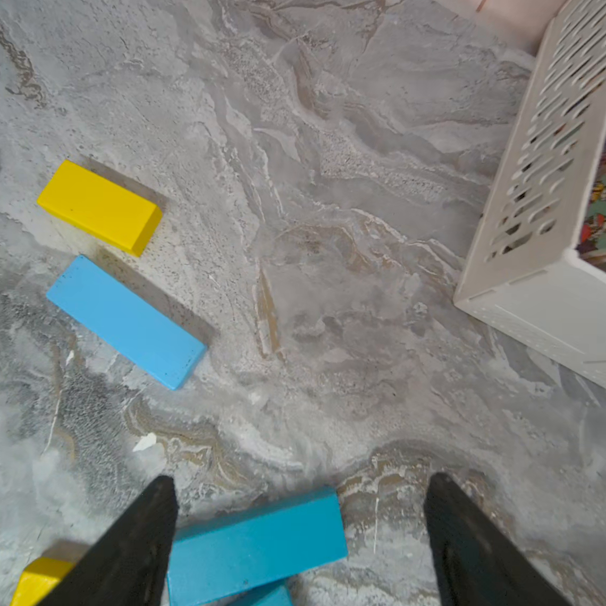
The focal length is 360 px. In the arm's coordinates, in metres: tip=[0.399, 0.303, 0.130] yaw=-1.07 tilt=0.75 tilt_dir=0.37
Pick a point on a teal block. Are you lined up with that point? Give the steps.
Teal block: pixel (237, 553)
Going straight down, the gripper lands at: (283, 445)
Error right in the image: about -0.023 m
Error up in the image: about -0.046 m
Image right, in the arm's axes = (cos(yaw), sin(yaw)) = (cos(-1.07), sin(-1.07)) = (0.480, -0.877)
Image up, in the arm's axes = (-sin(yaw), cos(yaw)) = (0.877, 0.480)
Move = error right * image right + error up * image up = -0.023 * (0.480, -0.877) + (-0.046) * (0.877, 0.480) = (-0.051, -0.002) m
New position = tip + move = (0.399, 0.303) + (-0.051, -0.002) = (0.348, 0.301) m
Length of the move = sqrt((-0.051)^2 + (-0.002)^2) = 0.051 m
Lined up (within 0.02 m)? 0.051 >= 0.02, so no
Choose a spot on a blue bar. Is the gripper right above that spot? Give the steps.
Blue bar: pixel (96, 300)
Going straight down, the gripper lands at: (283, 445)
Error right in the image: about -0.106 m
Error up in the image: about 0.073 m
Image right, in the arm's axes = (cos(yaw), sin(yaw)) = (cos(-1.07), sin(-1.07)) = (0.480, -0.877)
Image up, in the arm's axes = (-sin(yaw), cos(yaw)) = (0.877, 0.480)
Move = error right * image right + error up * image up = -0.106 * (0.480, -0.877) + 0.073 * (0.877, 0.480) = (0.013, 0.128) m
New position = tip + move = (0.399, 0.303) + (0.013, 0.128) = (0.412, 0.431) m
Length of the move = sqrt(0.013^2 + 0.128^2) = 0.129 m
Lined up (within 0.02 m)? 0.129 >= 0.02, so no
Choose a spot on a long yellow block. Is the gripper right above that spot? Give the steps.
Long yellow block: pixel (82, 198)
Going straight down, the gripper lands at: (283, 445)
Error right in the image: about -0.122 m
Error up in the image: about 0.129 m
Image right, in the arm's axes = (cos(yaw), sin(yaw)) = (cos(-1.07), sin(-1.07)) = (0.480, -0.877)
Image up, in the arm's axes = (-sin(yaw), cos(yaw)) = (0.877, 0.480)
Move = error right * image right + error up * image up = -0.122 * (0.480, -0.877) + 0.129 * (0.877, 0.480) = (0.055, 0.169) m
New position = tip + move = (0.399, 0.303) + (0.055, 0.169) = (0.454, 0.472) m
Length of the move = sqrt(0.055^2 + 0.169^2) = 0.178 m
Lined up (within 0.02 m)? 0.178 >= 0.02, so no
